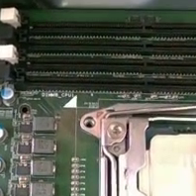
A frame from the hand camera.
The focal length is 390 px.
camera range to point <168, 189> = 17.8 cm
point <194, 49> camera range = 20.4 cm
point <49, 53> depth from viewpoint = 20.1 cm
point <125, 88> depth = 19.7 cm
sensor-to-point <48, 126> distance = 18.5 cm
